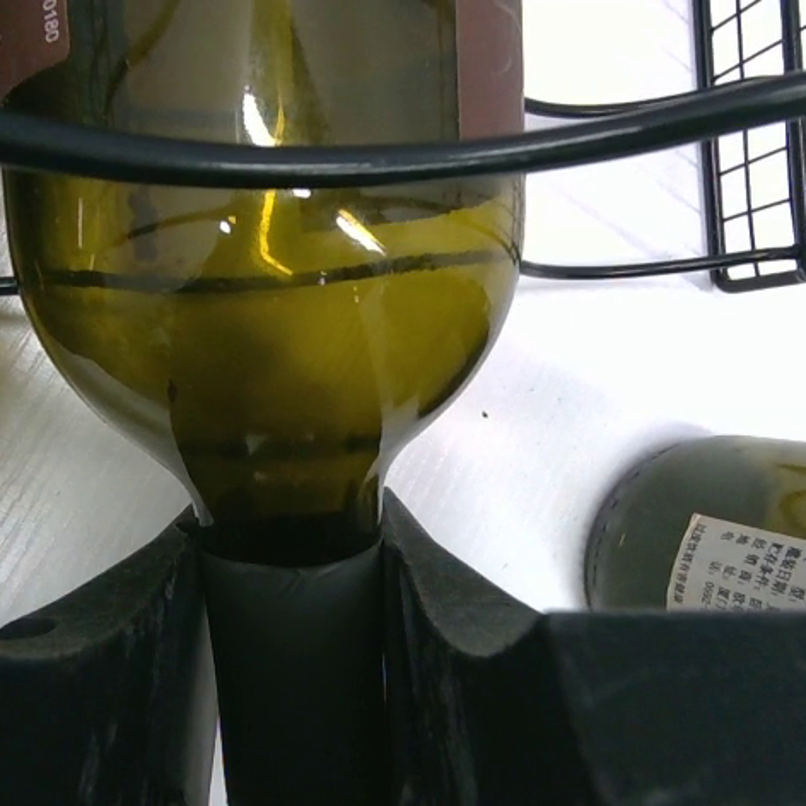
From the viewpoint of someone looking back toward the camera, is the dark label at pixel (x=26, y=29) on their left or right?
right
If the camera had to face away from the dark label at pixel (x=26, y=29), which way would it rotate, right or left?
right
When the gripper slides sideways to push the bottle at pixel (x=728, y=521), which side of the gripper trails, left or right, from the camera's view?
left
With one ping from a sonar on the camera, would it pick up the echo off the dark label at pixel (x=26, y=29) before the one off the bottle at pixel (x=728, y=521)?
yes
